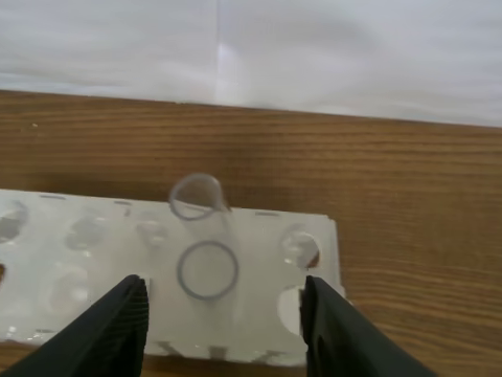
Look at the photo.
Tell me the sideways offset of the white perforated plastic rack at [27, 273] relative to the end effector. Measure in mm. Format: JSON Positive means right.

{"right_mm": -76}

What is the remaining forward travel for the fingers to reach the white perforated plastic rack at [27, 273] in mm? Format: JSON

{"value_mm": 26}

